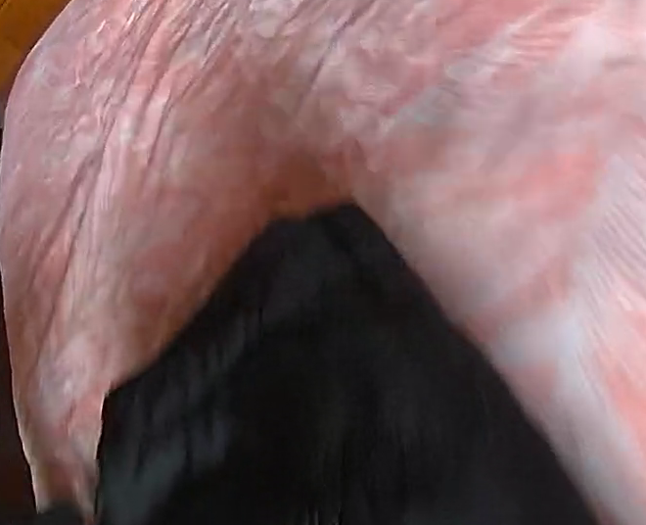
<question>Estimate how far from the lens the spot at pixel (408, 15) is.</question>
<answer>29.3 cm</answer>
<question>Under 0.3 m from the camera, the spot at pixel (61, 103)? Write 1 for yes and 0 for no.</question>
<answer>0</answer>
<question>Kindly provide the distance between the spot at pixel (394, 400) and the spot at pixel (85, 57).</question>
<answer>50.4 cm</answer>
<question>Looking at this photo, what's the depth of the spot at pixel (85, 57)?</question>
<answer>54.2 cm</answer>
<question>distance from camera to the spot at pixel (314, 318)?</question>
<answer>22.2 cm</answer>
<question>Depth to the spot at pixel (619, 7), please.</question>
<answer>22.6 cm</answer>
